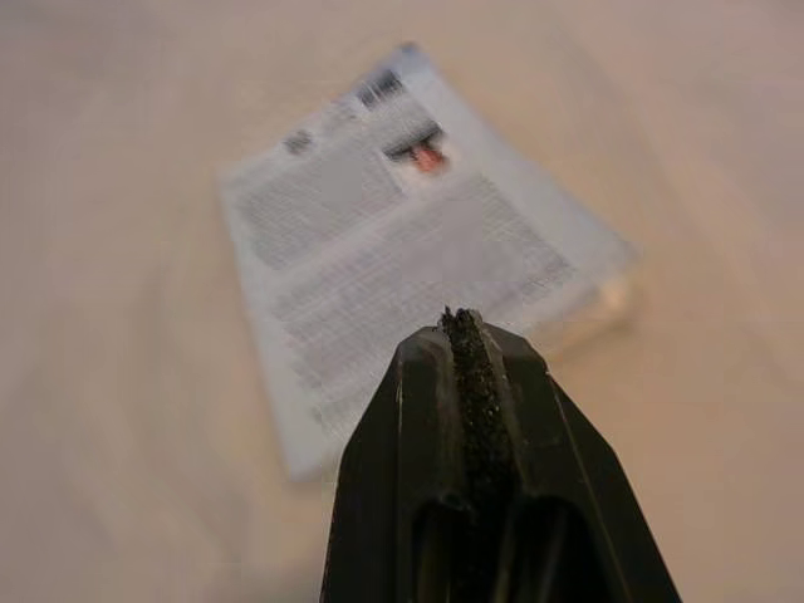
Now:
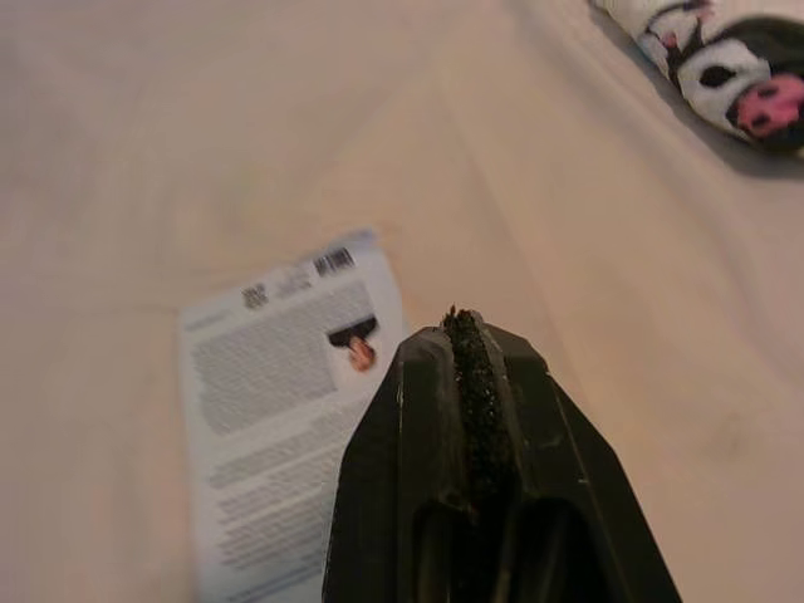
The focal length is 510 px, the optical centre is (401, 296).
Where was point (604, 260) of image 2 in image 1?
[748, 66]
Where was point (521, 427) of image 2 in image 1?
on the gripper
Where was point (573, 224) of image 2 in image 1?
[703, 35]
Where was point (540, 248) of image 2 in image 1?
[656, 61]
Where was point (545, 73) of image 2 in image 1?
out of view
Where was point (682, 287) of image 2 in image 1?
out of view
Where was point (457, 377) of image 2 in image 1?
on the gripper
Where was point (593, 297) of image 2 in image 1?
[731, 103]
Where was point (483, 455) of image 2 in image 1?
on the gripper
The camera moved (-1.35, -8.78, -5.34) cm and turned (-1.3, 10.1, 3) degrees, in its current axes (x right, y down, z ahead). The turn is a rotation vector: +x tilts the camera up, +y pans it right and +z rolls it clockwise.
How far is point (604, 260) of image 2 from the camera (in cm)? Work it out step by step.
In image 1: (748, 66)
Lens distortion: small
Without the rotation = (748, 66) rotated by (1.3, -10.1, -3) degrees = (621, 60)
Parallax in y = 60 - 260 = -200 px
Pixels from centre = 60 - 296 = -236 px
Depth = (focal length · move down - pixels from centre · move ahead) / parallax = (510 · (-8.78) - (-236) · (-5.34)) / (-200) = (-4477.8 - 1260.24) / (-200) = -5738.04 / (-200) = 28.7 cm
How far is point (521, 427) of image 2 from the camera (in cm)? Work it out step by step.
In image 1: it moves with the camera, so can't triangulate
Depth by eye ≈ 6.5 cm
